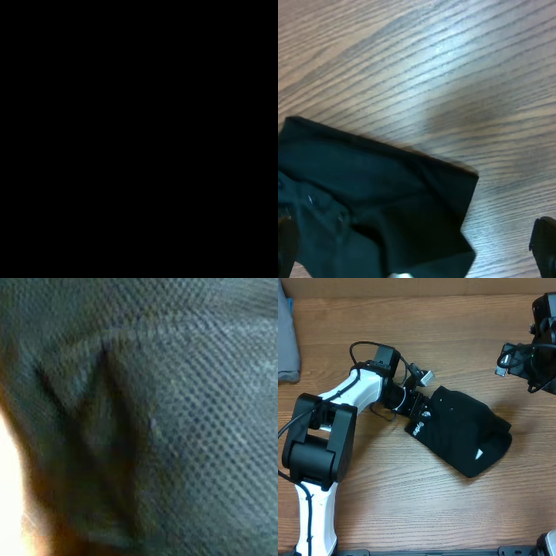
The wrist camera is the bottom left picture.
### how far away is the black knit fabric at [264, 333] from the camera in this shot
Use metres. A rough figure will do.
About 0.08 metres.

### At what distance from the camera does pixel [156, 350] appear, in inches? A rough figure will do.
About 3 inches.

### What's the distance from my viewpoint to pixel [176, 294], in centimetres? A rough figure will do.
About 8 centimetres.

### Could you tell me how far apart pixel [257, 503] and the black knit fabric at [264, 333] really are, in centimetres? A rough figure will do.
About 3 centimetres.

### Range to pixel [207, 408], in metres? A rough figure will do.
About 0.08 metres.

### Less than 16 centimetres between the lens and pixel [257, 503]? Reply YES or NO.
YES.

